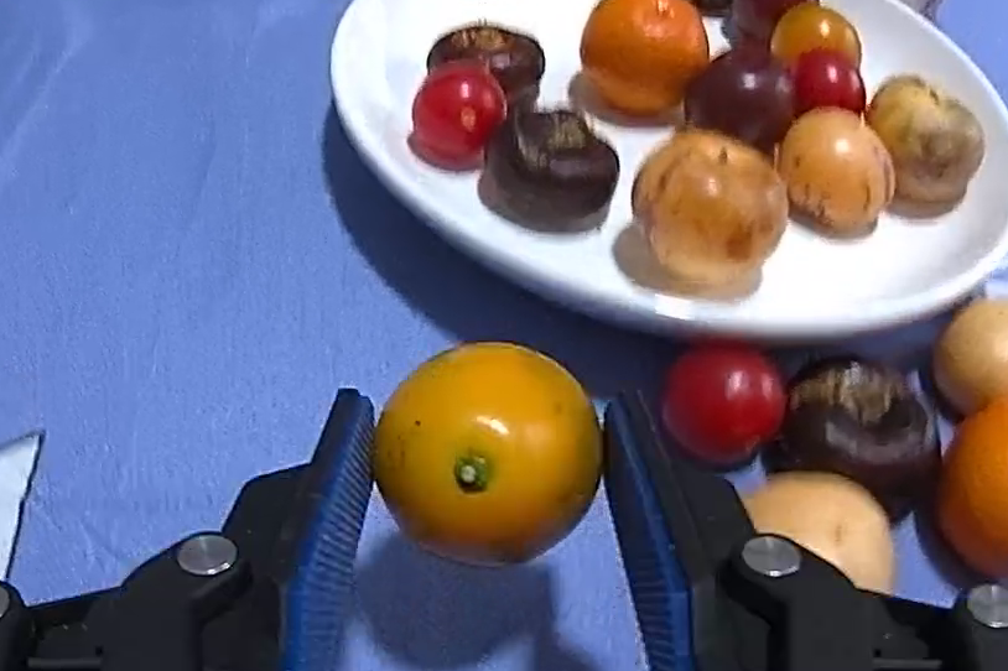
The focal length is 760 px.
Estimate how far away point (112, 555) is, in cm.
15.6
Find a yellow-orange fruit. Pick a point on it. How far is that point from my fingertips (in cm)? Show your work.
Where the fingertips would meet: at (483, 422), depth ≈ 13.1 cm
Yellow-orange fruit: at (487, 452), depth ≈ 10.5 cm
Ahead = object depth - fingertip depth = 10.5 - 13.1 = -2.6 cm
Right of the fingertips ≈ 0.1 cm
Down from the fingertips ≈ -0.2 cm
Distance = sqrt(ahead^2 + right^2 + down^2) = sqrt((-2.6)^2 + 0.1^2 + (-0.2)^2) = 2.6 cm
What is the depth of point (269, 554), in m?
0.08
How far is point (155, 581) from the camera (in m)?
0.07
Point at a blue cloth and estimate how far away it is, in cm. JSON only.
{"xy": [27, 177], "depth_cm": 25.5}
